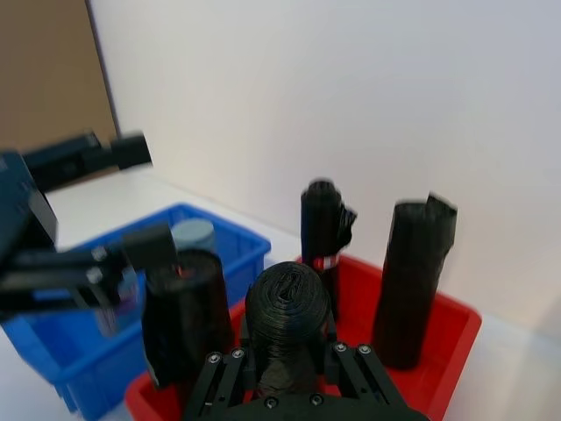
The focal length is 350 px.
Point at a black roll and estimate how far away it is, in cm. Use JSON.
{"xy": [423, 227], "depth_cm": 25.7}
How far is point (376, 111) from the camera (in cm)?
38.7
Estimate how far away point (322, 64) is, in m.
0.409
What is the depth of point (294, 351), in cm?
13.5
